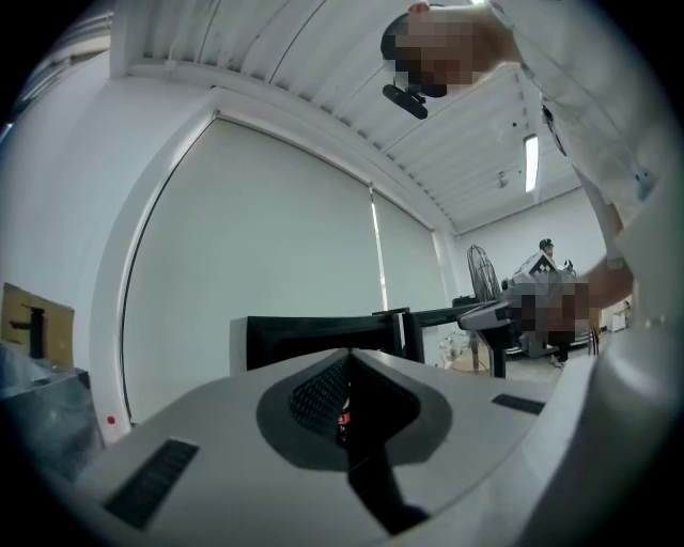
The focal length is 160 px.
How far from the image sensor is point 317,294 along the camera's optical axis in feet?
3.37

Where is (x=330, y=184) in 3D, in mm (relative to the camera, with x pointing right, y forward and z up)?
(-126, 1382, 809)

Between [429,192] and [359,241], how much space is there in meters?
1.85

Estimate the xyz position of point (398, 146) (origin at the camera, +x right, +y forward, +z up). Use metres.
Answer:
(0.648, 1.614, 1.512)

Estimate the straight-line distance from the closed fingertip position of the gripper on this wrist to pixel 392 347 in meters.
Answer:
0.35

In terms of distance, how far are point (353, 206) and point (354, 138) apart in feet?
2.53

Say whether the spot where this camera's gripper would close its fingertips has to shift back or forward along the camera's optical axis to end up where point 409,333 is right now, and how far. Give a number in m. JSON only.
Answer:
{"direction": "forward", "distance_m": 0.274}

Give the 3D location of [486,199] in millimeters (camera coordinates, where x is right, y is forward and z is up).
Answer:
(2627, 2256, 1339)

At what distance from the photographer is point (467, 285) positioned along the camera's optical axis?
9.335 ft

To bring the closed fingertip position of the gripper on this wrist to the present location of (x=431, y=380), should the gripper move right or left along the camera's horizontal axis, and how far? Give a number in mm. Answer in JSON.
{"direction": "right", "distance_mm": 32}

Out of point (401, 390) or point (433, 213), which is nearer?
point (401, 390)

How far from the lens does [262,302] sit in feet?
2.63

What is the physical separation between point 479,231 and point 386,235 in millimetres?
2694

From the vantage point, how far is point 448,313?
40.5 centimetres

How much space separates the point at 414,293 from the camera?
1.79 m

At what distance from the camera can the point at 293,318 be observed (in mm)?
240

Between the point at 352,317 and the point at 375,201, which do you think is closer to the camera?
the point at 352,317

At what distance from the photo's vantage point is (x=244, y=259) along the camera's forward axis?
2.605 ft

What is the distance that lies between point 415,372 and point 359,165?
1944mm

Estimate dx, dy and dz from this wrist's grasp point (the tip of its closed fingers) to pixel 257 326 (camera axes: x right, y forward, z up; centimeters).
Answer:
(-12.9, 9.1, -2.3)

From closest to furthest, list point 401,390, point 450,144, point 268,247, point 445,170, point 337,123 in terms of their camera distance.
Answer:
point 401,390, point 268,247, point 337,123, point 450,144, point 445,170

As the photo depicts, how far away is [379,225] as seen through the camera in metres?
1.69

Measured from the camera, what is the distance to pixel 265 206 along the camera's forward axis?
36.97 inches

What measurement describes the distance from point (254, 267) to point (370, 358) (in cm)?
89.0

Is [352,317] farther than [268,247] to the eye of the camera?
No

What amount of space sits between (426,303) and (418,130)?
83.34 inches

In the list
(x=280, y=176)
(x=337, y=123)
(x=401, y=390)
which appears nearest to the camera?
(x=401, y=390)
